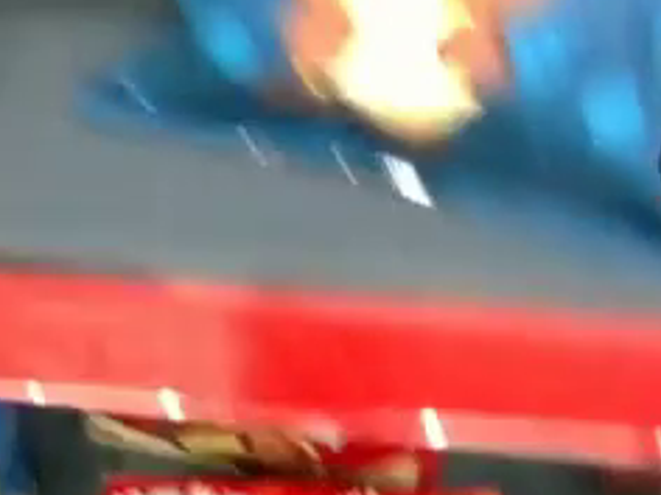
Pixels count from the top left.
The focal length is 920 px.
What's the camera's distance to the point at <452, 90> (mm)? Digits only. 288
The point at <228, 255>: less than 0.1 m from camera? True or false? false
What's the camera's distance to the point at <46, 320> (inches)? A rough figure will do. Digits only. 11
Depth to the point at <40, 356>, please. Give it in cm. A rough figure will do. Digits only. 29
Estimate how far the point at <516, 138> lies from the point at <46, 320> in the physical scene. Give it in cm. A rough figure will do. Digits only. 16
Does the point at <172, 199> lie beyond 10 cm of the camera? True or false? true
